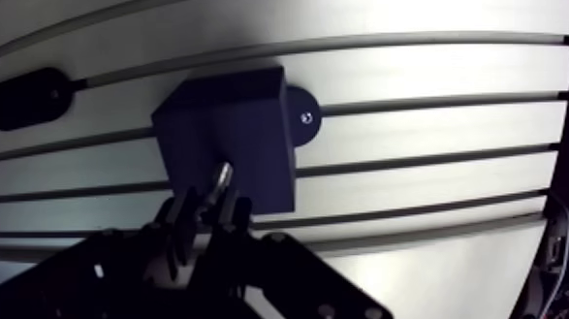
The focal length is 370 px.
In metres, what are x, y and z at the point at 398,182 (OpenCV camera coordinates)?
(0.096, 0.019, 0.301)

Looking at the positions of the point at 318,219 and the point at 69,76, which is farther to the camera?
the point at 318,219

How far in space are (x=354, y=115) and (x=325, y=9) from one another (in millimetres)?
82

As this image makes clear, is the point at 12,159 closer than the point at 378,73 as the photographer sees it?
No

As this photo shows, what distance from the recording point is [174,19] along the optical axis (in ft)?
0.80

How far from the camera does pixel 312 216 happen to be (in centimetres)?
31.8

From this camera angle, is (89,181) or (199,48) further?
(89,181)

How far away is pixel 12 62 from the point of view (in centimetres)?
25.4

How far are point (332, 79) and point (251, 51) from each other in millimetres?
62

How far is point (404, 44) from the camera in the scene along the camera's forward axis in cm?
25.1

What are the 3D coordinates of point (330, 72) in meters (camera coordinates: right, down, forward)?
(0.033, -0.062, 0.259)

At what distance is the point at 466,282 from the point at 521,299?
0.11 metres

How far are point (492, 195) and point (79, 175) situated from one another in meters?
0.38

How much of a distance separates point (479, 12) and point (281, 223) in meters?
0.24

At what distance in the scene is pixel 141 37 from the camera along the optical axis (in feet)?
0.81

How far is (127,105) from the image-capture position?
27.4cm

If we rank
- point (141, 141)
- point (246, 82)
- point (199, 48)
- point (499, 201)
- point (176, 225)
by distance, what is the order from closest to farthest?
point (176, 225) → point (246, 82) → point (199, 48) → point (141, 141) → point (499, 201)

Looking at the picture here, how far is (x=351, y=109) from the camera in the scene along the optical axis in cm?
27.9

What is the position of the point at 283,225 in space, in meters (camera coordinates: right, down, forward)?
(-0.001, 0.058, 0.327)

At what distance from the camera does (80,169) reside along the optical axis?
0.989 ft

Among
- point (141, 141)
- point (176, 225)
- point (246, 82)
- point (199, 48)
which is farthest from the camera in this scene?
point (141, 141)

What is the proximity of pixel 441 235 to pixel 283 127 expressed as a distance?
0.21 metres

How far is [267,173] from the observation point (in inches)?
8.55
